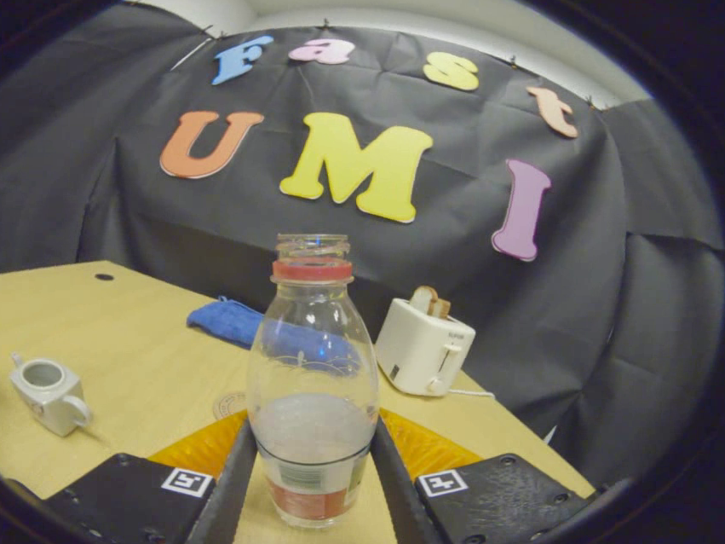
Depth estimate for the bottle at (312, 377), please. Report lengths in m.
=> Somewhere near 0.089 m.
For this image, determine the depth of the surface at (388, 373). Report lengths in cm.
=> Approximately 48.7 cm.
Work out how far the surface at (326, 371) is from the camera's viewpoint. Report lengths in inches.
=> It's about 3.5 in away.
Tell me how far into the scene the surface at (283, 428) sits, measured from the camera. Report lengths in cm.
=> It's about 8.5 cm away.
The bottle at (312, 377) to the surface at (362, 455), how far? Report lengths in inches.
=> Somewhere around 2.2 in.
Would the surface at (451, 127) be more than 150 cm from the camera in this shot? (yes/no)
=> No
